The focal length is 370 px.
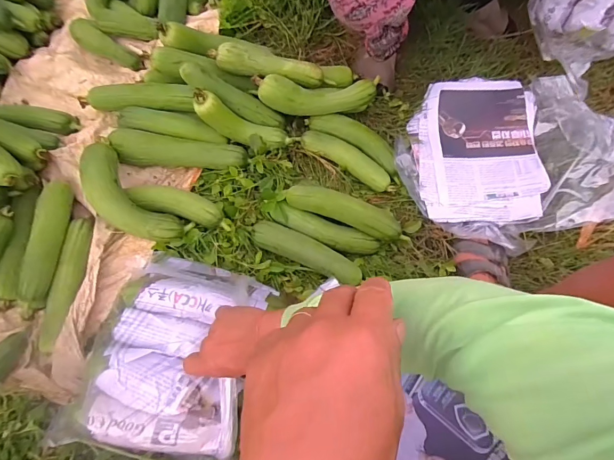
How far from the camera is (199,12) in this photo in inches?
34.77

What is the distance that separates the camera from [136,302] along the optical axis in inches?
22.31

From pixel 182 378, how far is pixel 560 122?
0.840 metres

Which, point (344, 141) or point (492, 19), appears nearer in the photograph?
point (344, 141)

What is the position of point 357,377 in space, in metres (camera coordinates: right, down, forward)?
(0.025, 0.071, 0.182)

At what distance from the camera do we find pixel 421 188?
2.489 ft

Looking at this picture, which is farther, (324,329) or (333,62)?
(333,62)

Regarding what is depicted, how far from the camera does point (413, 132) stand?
0.799m

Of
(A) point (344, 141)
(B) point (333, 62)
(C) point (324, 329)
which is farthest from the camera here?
(B) point (333, 62)

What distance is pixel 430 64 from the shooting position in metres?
0.867

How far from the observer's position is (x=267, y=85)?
749mm

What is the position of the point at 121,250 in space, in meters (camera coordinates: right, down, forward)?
(-0.350, 0.038, 0.717)

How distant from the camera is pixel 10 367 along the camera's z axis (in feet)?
2.087

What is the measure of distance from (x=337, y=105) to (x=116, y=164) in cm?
45.5

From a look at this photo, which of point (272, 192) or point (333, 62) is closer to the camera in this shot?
point (272, 192)

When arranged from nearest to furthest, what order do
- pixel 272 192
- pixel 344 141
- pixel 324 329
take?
pixel 324 329 < pixel 272 192 < pixel 344 141

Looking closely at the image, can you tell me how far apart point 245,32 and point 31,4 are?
1.602ft

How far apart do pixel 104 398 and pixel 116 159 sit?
1.401 ft

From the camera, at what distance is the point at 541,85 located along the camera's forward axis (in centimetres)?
79.3

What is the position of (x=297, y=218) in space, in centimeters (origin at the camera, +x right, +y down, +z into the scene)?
(-1.8, -2.3, 72.7)

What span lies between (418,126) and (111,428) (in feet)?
2.484

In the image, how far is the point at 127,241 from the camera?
0.734 m

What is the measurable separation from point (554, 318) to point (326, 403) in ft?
0.438
